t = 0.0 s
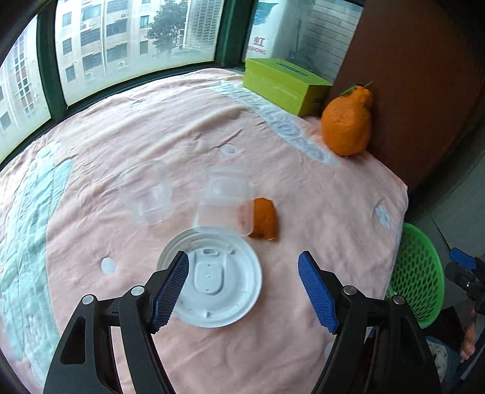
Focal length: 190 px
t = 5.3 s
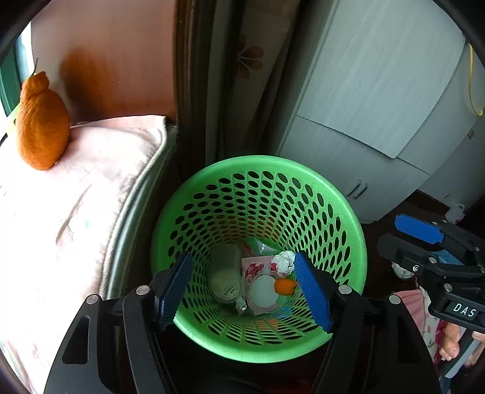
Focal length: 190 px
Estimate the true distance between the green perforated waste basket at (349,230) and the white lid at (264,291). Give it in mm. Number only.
231

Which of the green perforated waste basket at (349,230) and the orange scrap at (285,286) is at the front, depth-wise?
green perforated waste basket

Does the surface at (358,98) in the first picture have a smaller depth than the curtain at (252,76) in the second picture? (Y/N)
Y

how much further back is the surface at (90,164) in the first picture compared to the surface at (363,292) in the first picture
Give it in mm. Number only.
46

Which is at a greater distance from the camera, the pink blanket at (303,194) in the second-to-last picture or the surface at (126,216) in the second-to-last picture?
pink blanket at (303,194) in the second-to-last picture

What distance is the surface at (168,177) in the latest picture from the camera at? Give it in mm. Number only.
240

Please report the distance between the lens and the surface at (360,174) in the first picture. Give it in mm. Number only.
304

